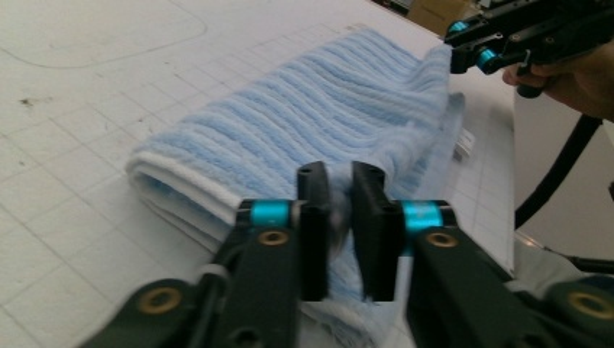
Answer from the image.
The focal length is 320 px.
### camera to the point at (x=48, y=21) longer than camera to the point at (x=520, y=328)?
Yes

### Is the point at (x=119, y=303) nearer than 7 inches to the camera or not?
Yes

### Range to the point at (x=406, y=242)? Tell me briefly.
I'd say 3.1 inches.

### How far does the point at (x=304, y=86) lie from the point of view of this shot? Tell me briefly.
Its depth is about 7.8 inches.

